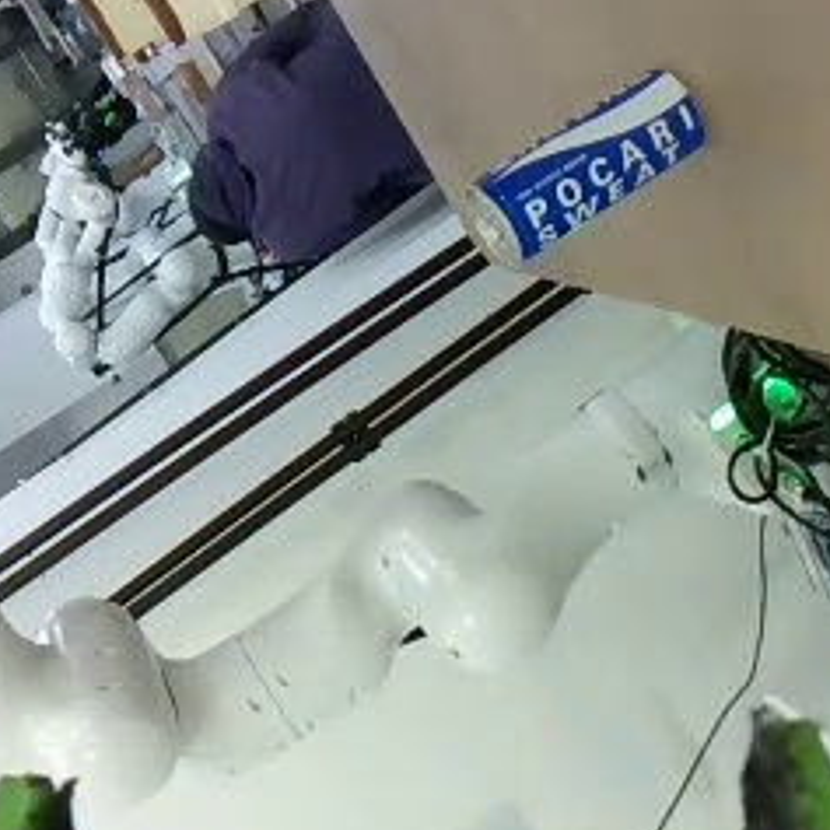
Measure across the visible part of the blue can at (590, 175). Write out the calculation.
True span ≈ 4.9 cm
Edges: (560, 129), (610, 206)
Apparent span = sqrt((610 - 560)^2 + (206 - 129)^2) = 92 px
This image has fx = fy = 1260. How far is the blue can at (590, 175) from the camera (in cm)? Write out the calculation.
Depth = focal length * true span / apparent span = 1260 * 4.9 / 92 = 67.1 cm
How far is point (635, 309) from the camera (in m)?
1.77
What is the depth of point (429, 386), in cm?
176.9
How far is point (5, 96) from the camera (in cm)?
675.2
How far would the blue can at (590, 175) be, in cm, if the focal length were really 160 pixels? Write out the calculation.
Depth = focal length * true span / apparent span = 160 * 4.9 / 92 = 8.5 cm
